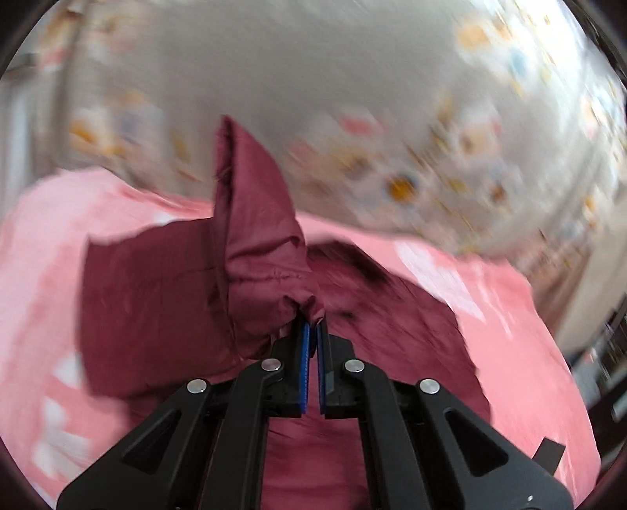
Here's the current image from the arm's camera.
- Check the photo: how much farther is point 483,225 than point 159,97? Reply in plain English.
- By about 0.277 m.
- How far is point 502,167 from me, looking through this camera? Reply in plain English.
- Looks like 0.432 m.
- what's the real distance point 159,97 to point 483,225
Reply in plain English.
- About 0.832 m apart.
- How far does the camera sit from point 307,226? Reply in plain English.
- Its depth is about 0.512 m.
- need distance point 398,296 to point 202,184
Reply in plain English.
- My estimate is 0.440 m.
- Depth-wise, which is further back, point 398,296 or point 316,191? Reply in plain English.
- The farther one is point 316,191.
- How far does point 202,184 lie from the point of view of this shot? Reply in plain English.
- The depth is 0.445 m.
